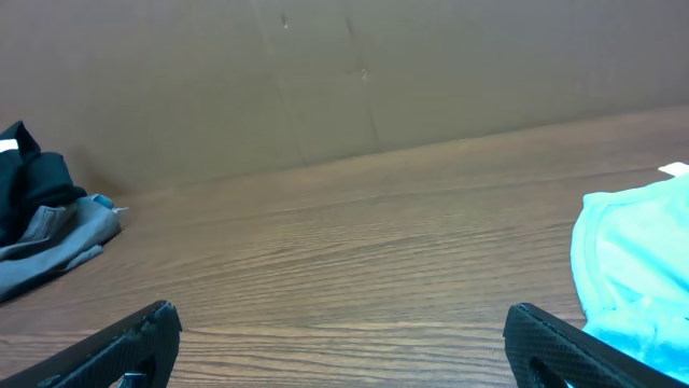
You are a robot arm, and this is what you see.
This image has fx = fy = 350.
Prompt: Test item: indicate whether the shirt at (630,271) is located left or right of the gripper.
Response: right

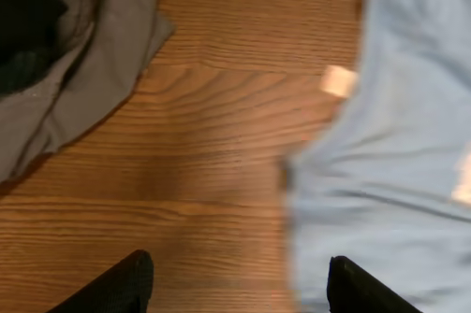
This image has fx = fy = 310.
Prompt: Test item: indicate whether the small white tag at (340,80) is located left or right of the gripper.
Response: right

